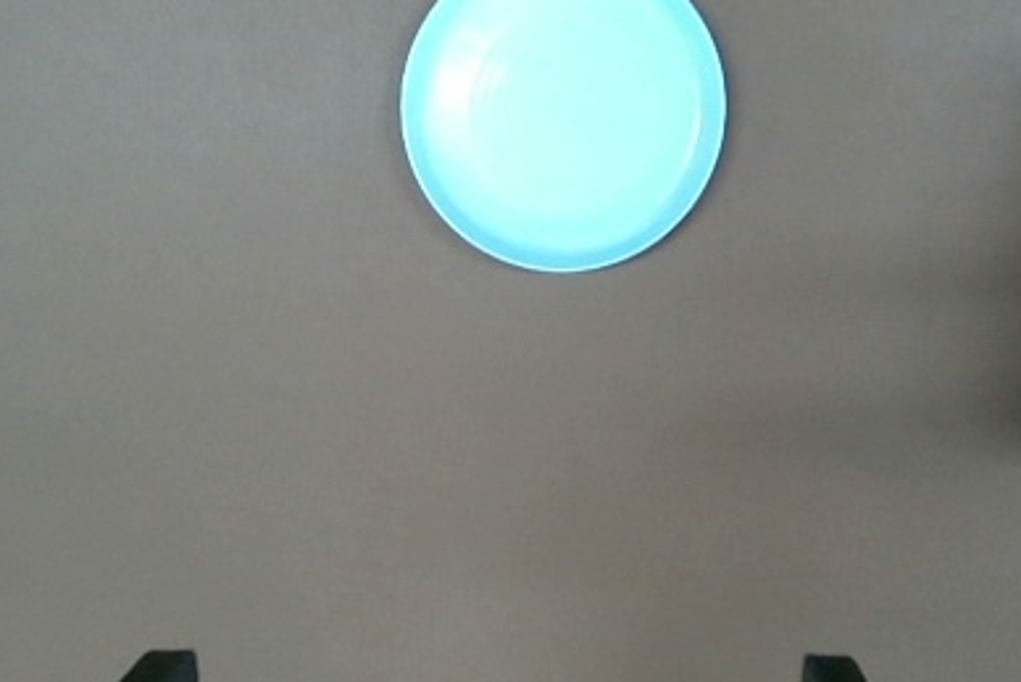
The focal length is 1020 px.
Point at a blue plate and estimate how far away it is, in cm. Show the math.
Position in the image: (564, 80)
Edges: (403, 106), (724, 106)
Apparent size = 724 - 403 = 321 px
Physical size ≈ 18.4 cm
Depth = focal length · physical size / apparent size = 1020 · 18.4 / 321 = 58.5 cm
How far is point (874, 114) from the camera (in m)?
0.591
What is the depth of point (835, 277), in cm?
60.8
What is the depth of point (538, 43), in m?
0.584
